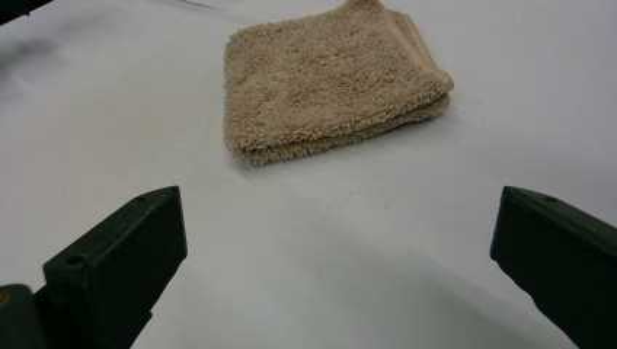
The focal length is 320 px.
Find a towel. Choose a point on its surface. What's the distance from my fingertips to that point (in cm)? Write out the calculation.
Where the fingertips would meet: at (332, 192), depth ≈ 11.2 cm
Towel: at (331, 80), depth ≈ 19.3 cm
Forward = object depth - fingertip depth = 19.3 - 11.2 = 8.1 cm
Right of the fingertips ≈ 0.5 cm
Down from the fingertips ≈ -6.4 cm
Total distance = √(forward² + right² + down²) = √(8.1² + 0.5² + (-6.4)²) = 10.3 cm
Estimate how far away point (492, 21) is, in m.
0.221
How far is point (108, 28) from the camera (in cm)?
37.9
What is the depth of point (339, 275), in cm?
13.5
